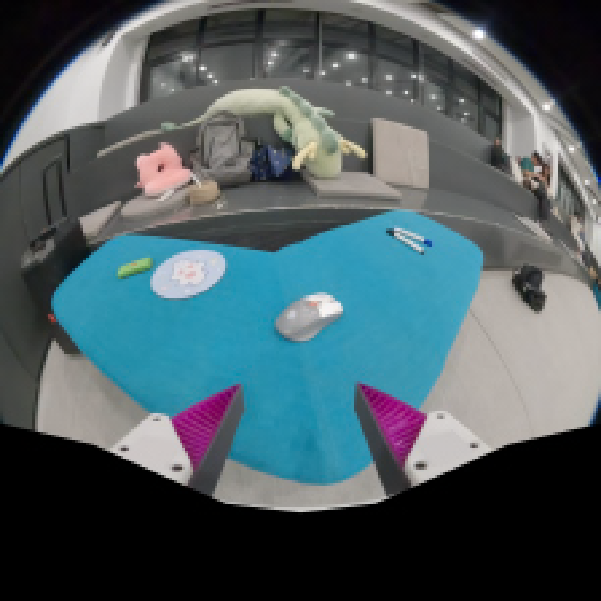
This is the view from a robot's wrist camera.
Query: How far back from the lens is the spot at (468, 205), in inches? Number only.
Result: 50.4
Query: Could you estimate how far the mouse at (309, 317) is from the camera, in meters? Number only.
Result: 0.386
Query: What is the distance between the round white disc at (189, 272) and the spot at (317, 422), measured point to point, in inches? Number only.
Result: 17.4
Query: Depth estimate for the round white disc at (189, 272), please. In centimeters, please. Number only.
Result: 52.3
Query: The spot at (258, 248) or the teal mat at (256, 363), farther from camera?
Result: spot at (258, 248)
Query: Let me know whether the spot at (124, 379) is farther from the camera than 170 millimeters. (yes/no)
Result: Yes
